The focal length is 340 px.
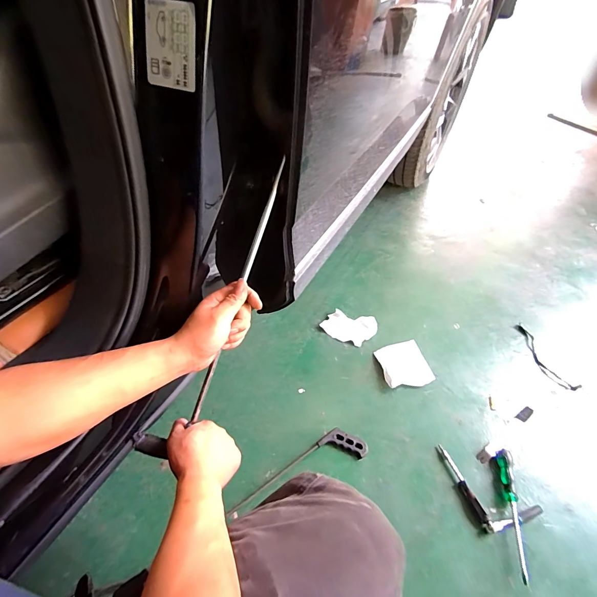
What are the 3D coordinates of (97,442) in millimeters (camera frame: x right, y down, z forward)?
(-291, 208, 492)

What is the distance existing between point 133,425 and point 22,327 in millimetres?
212

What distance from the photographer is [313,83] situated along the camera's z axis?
14.65 inches

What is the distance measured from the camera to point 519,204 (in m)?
1.615

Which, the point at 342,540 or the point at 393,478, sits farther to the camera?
the point at 393,478

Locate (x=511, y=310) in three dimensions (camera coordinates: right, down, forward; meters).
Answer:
(0.730, 0.041, 1.166)

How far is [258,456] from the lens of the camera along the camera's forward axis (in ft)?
2.710

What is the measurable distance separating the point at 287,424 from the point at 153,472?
330 millimetres

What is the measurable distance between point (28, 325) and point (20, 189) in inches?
7.79

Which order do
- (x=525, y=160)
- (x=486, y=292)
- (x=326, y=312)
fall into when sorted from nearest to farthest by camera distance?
(x=326, y=312), (x=486, y=292), (x=525, y=160)

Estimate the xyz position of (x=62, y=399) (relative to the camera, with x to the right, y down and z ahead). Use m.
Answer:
(-0.266, 0.114, 0.384)

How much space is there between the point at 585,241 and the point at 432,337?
37.31 inches

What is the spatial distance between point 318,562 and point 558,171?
2231 mm

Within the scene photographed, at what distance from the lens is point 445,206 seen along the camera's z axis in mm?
1556

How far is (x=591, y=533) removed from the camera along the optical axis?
747 millimetres

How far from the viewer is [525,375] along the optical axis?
1.002 metres

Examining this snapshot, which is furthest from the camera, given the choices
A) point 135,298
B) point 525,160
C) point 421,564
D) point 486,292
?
point 525,160

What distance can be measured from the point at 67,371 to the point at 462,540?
837 mm

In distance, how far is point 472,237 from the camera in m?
1.410

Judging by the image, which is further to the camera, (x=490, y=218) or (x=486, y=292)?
(x=490, y=218)

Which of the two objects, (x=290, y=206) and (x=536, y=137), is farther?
(x=536, y=137)

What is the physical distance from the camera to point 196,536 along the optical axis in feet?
1.177

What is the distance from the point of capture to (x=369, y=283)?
1212mm
